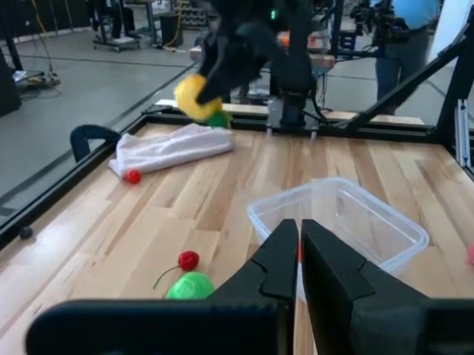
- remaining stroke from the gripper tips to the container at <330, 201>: 0.357 metres
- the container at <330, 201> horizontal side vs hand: Right
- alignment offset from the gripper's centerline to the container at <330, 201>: Right by 0.074 metres / down by 0.144 metres
